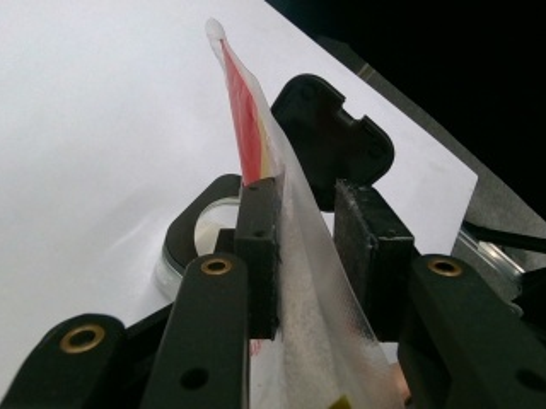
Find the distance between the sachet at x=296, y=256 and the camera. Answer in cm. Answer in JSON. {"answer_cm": 8.8}
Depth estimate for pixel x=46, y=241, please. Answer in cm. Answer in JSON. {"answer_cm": 25.9}
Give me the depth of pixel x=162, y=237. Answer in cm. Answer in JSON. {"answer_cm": 29.1}
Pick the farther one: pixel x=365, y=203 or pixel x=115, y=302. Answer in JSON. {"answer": "pixel x=115, y=302"}
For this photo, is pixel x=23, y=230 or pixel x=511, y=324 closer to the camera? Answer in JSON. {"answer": "pixel x=511, y=324"}
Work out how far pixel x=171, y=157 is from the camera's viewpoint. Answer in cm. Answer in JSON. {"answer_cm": 32.2}
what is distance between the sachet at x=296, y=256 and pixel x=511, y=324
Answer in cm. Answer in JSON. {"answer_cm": 4.4}
